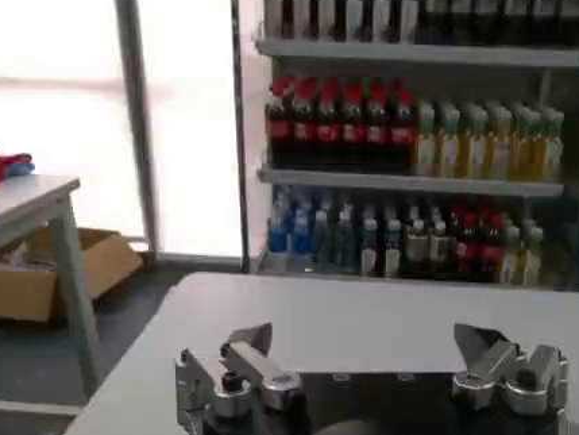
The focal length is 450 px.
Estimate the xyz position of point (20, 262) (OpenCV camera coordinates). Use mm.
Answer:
(-1133, 194, 2018)

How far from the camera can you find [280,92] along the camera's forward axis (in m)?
1.288

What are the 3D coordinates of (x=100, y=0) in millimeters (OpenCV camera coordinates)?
(-765, -886, 1919)

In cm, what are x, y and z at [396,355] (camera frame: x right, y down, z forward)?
(10.9, 14.1, 44.2)

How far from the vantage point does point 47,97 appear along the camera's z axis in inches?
82.83

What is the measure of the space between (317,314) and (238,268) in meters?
1.670

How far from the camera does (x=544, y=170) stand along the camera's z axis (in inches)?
47.60

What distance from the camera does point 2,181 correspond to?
102.1 centimetres

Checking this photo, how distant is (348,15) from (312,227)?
61.4 cm

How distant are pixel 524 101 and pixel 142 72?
4.983 feet

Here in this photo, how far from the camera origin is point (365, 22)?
1.202 m

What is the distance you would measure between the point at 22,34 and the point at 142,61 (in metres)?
0.544

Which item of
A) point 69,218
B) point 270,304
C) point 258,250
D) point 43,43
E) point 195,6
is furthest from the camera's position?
point 43,43

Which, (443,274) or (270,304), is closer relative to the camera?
(270,304)

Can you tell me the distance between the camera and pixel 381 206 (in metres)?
1.486

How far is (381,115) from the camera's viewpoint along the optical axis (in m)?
1.248

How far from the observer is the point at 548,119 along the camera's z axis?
3.867 feet

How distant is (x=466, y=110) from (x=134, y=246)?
1652 mm

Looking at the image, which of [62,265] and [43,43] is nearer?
[62,265]

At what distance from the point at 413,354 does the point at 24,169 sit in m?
0.997

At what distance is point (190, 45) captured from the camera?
6.234 ft

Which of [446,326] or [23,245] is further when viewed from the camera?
[23,245]

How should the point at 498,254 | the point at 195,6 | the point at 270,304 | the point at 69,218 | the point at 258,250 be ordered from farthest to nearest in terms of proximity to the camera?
the point at 195,6, the point at 258,250, the point at 498,254, the point at 69,218, the point at 270,304
